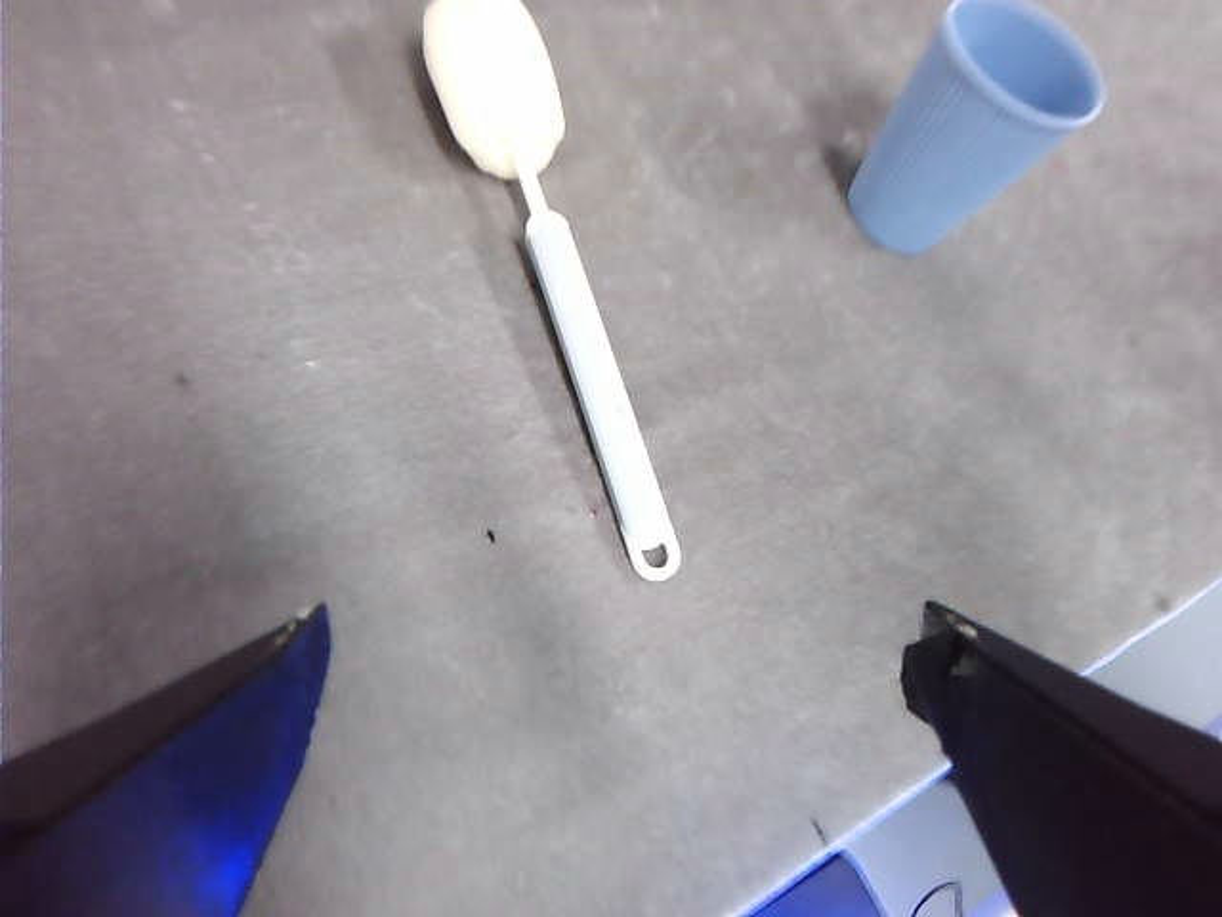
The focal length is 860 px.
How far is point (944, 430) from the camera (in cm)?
41.4
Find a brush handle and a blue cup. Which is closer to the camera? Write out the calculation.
Brush handle: at (646, 530), depth ≈ 33.7 cm
Blue cup: at (978, 109), depth ≈ 37.3 cm
Comparison: 33.7 < 37.3
Closer to the camera: brush handle
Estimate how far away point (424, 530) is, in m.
0.312
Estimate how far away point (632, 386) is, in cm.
36.8
